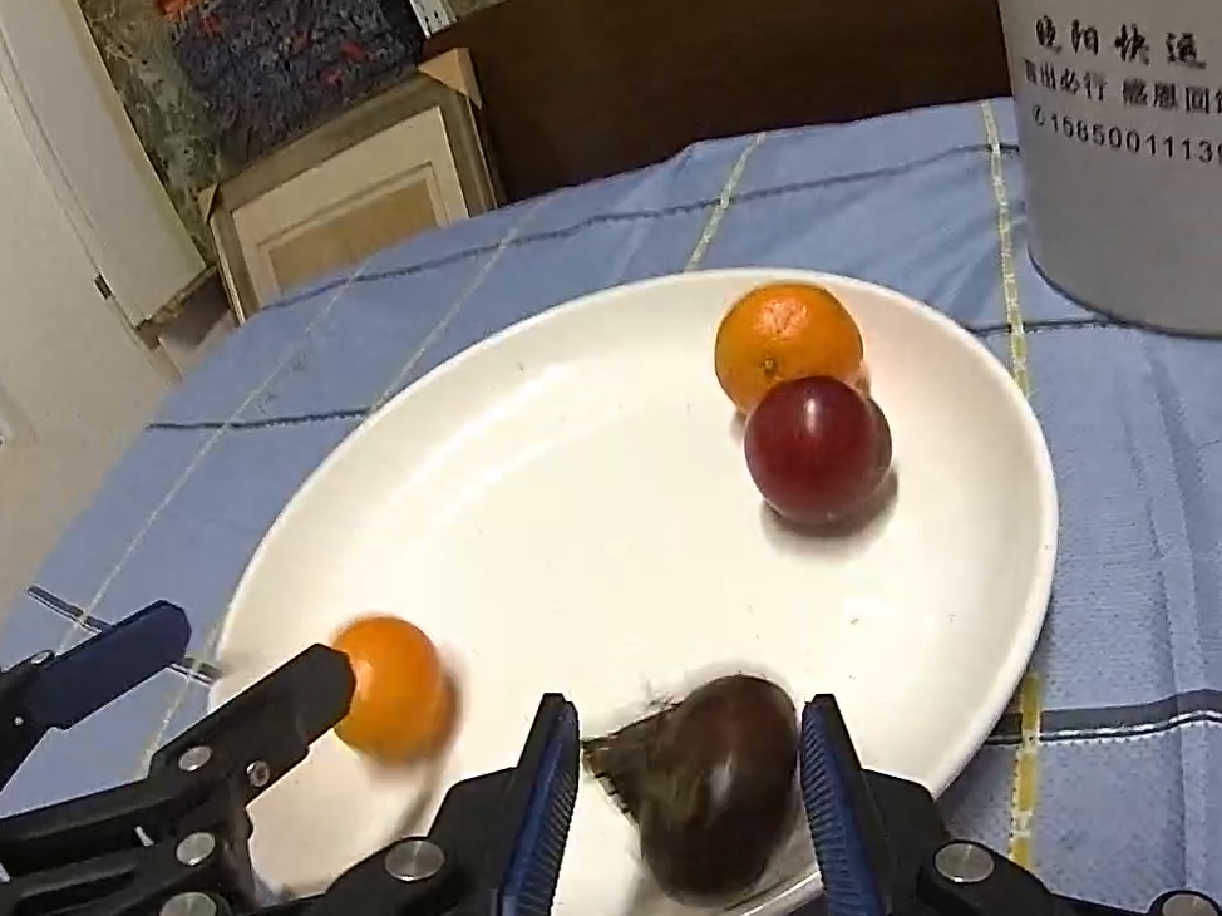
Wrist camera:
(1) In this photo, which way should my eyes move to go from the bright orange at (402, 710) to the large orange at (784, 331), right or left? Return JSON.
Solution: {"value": "right"}
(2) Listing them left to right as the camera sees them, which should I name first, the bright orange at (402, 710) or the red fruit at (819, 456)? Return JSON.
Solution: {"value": "the bright orange"}
